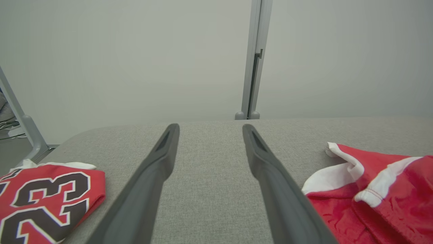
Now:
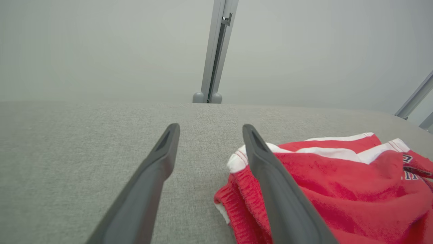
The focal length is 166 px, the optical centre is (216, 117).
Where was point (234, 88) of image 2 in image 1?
[269, 106]
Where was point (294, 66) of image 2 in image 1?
[323, 82]
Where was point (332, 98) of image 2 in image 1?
[368, 108]
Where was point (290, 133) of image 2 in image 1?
[314, 136]
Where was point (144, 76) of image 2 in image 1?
[198, 103]
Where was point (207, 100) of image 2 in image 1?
[247, 117]
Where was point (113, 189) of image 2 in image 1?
[206, 165]
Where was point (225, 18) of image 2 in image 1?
[257, 53]
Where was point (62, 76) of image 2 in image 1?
[142, 108]
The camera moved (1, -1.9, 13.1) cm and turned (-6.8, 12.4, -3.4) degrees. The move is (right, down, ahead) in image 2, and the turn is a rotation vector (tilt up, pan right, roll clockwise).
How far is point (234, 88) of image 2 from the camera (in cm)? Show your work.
Same point in image 1: (269, 106)
Lens distortion: small
With the camera's turn undone = (269, 106) rotated by (6.8, -12.4, 3.4) degrees = (233, 89)
Shift in x = 233 − 234 = -1 px, too small to triangulate
Depth ≈ 62.2 cm
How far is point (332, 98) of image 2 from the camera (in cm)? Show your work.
Same point in image 1: (368, 108)
Lens distortion: too large to triangulate
Depth ≈ 73.8 cm
